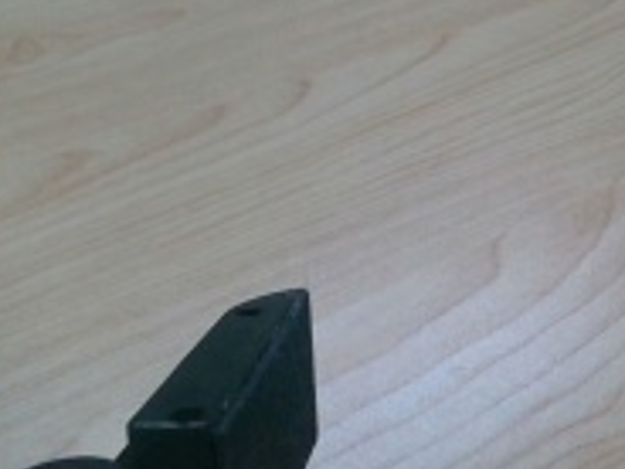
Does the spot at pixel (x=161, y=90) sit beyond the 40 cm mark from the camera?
No.
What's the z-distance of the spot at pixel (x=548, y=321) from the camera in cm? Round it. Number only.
21
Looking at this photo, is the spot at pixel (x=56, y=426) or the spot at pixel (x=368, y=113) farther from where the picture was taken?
spot at pixel (x=368, y=113)
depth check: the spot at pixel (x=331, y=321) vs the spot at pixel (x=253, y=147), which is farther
spot at pixel (x=253, y=147)
